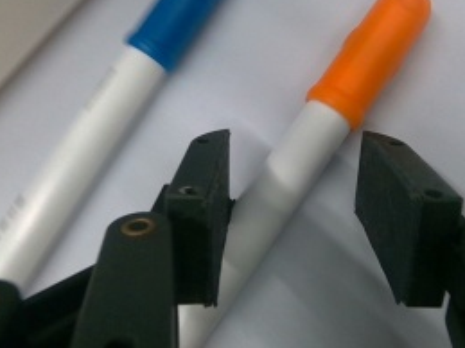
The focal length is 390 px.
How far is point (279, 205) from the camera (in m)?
0.108
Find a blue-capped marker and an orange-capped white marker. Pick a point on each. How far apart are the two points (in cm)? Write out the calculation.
Blue-capped marker: pixel (182, 2), depth ≈ 12.3 cm
Orange-capped white marker: pixel (368, 52), depth ≈ 11.0 cm
Difference in the image plane ≈ 5.8 cm
Depth difference = 12.3 - 11.0 = 1.3 cm
Distance = sqrt(difference in the image plane^2 + depth difference^2) = sqrt(5.8^2 + 1.3^2) = 5.9 cm
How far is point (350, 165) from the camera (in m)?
0.117
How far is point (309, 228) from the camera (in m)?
0.113
